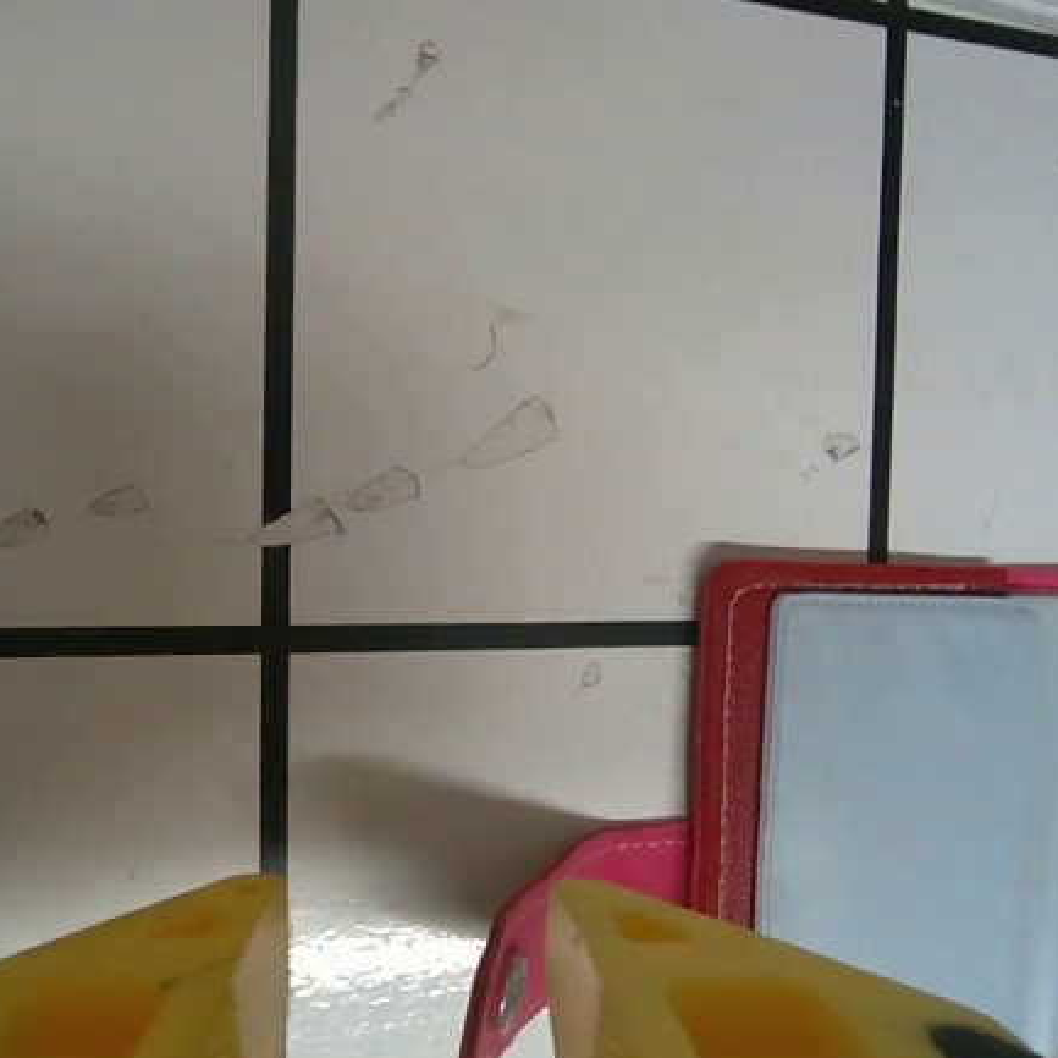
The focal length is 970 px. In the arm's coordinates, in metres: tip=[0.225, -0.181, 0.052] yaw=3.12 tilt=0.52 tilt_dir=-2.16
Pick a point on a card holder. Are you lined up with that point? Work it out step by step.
Card holder: at (976, 775)
Going straight down, the gripper lands at: (322, 804)
Offset right in the image ≈ 0.107 m
Offset up in the image ≈ -0.002 m
Image right, in the arm's axes = (cos(yaw), sin(yaw)) = (cos(3.12), sin(3.12)) = (-1.000, 0.022)
Image up, in the arm's axes = (-sin(yaw), cos(yaw)) = (-0.022, -1.000)
Move = offset right × image right + offset up × image up = 0.107 × (-1.000, 0.022) + (-0.002) × (-0.022, -1.000) = (-0.107, 0.004) m
Target = tip + move = (0.225, -0.181) + (-0.107, 0.004) = (0.118, -0.177) m
Length of the move = √((-0.107)² + 0.004²) = 0.107 m
Lined up (within 0.02 m)? 0.107 ≥ 0.02, so no
